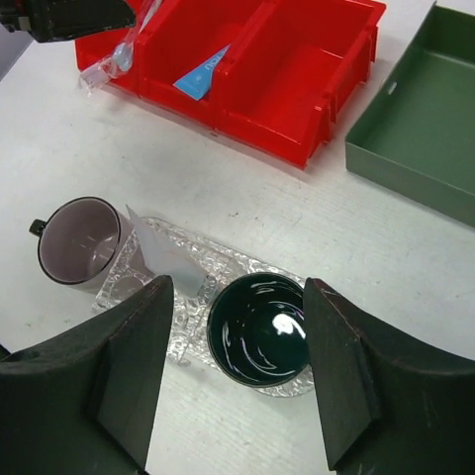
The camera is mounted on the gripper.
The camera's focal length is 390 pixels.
fingers to the dark green cup near column 258, row 332 how far
[millimeters]
237
Which of these is nearer to the robot's fingertips: the purple cup near column 78, row 237 or the white toothpaste tube near column 161, row 253?
white toothpaste tube
In the direction the gripper is pointing, how far off is the dark green square bin near column 464, row 148, in millimeters?
244
